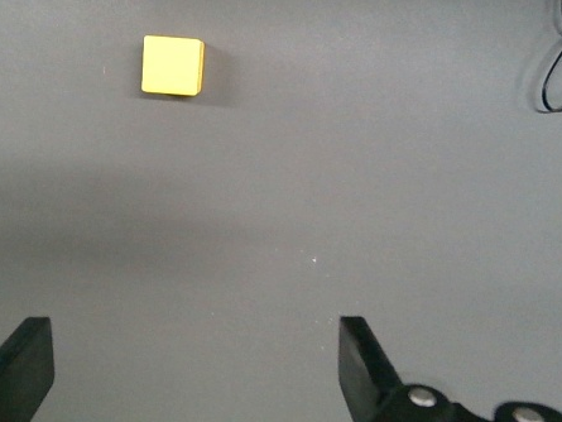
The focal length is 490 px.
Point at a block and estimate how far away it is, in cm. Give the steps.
Pixel: (171, 58)
Opposite edges: (143, 63), (203, 68)
Size in the image = sqrt((203 - 143)^2 + (68 - 63)^2) = 60 px
True size: about 5.3 cm
Distance = focal length * true size / size in the image = 490 * 5.3 / 60 = 43.3 cm
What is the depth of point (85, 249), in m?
0.524
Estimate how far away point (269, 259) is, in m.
0.518
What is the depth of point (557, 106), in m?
0.475
